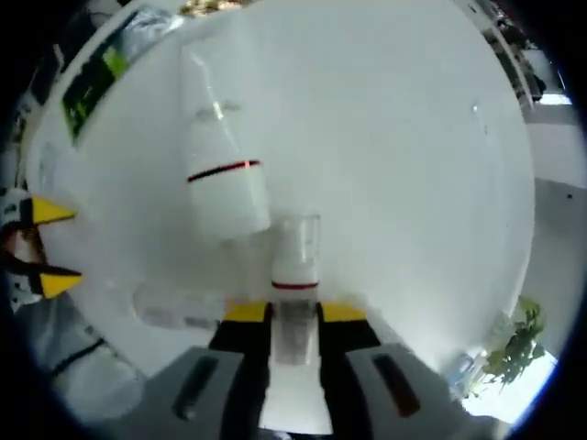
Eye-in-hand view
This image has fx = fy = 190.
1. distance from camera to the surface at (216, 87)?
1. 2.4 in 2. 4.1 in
2
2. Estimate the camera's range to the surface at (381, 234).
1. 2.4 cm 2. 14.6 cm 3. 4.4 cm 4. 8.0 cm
2
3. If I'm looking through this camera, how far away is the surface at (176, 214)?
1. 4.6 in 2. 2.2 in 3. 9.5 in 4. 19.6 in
1
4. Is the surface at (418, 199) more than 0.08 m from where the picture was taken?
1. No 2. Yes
2
